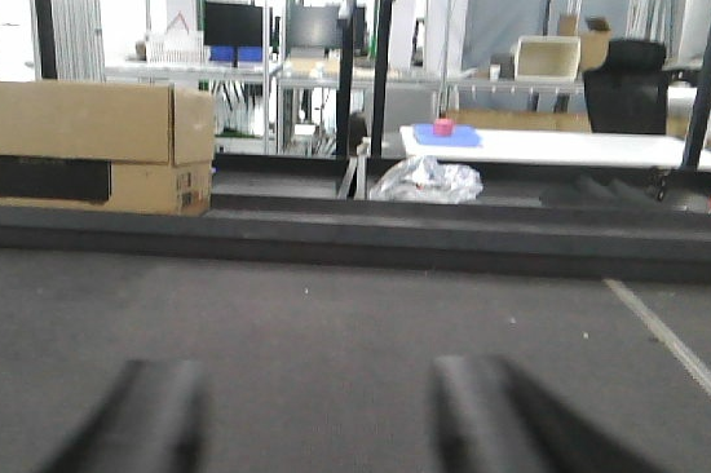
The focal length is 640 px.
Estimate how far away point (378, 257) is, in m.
1.079
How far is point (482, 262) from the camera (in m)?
1.067
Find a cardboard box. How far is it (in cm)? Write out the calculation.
Pixel: (60, 146)
Endpoints: (58, 206), (62, 81)
Size in pixels = sqrt((62 - 58)**2 + (206 - 81)**2) = 125 px
True size ~ 22.0 cm
Depth = focal length * true size / size in pixels = 640 * 22.0 / 125 = 112.6 cm
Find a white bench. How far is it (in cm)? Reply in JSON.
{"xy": [570, 146], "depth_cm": 234.6}
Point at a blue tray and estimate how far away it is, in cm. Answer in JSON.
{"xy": [463, 137], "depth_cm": 240.2}
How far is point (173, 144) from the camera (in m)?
1.086
